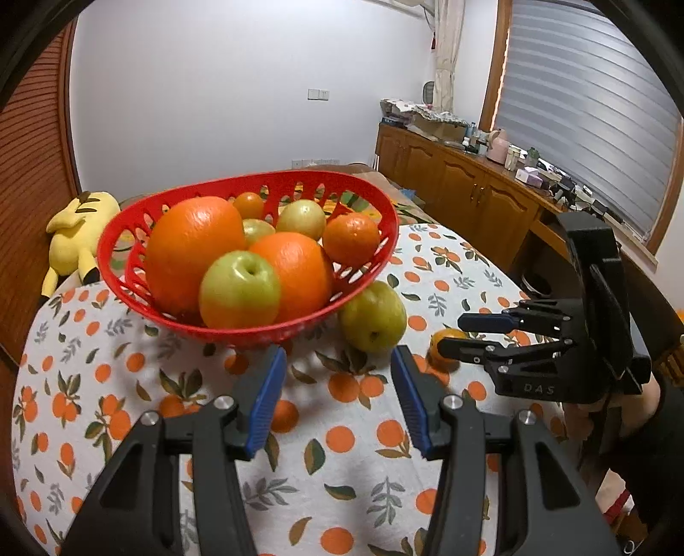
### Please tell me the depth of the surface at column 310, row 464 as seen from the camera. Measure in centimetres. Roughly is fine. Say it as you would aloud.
Fifteen centimetres.

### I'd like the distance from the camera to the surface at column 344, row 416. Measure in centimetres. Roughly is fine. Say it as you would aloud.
Eighteen centimetres.

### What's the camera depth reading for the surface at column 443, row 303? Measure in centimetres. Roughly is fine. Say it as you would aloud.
Twenty-nine centimetres.

